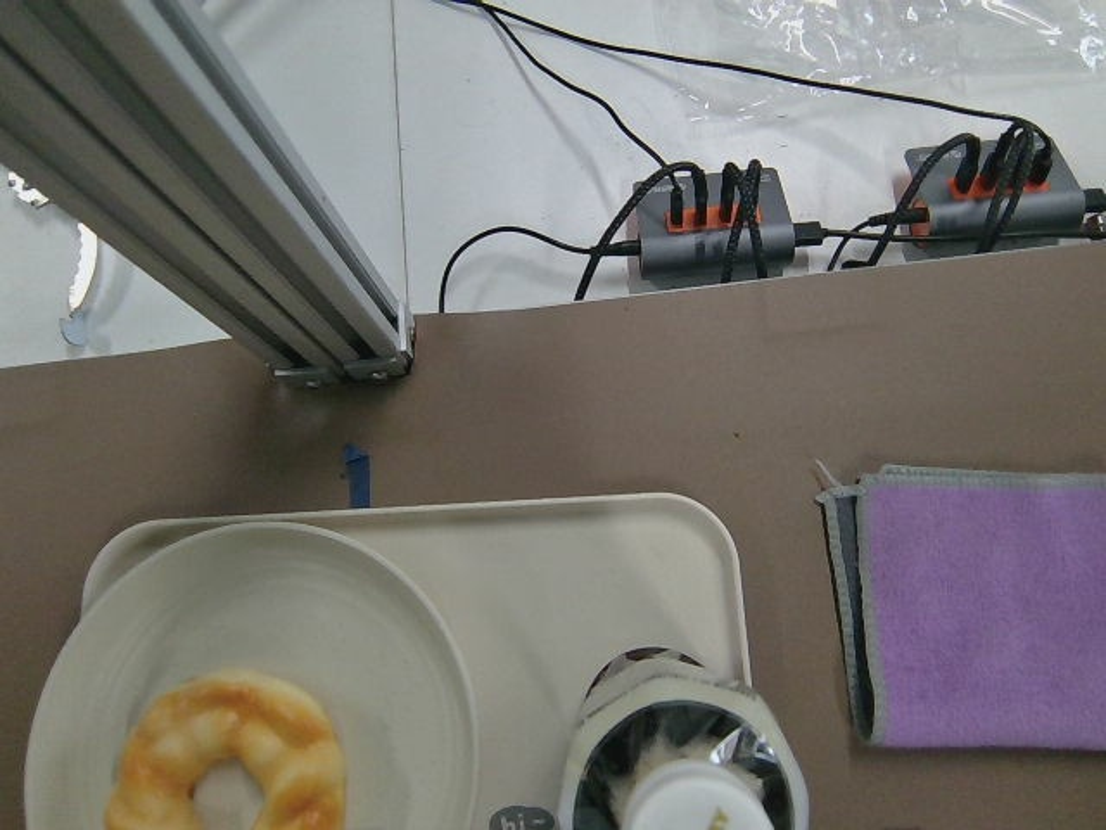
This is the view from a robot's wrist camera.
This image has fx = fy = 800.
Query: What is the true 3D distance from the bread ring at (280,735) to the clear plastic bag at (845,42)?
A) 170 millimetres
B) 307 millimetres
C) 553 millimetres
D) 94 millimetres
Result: C
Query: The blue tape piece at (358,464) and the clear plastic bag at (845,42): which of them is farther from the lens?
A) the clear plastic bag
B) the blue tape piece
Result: A
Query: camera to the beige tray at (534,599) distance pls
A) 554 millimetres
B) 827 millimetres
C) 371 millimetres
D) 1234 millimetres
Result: C
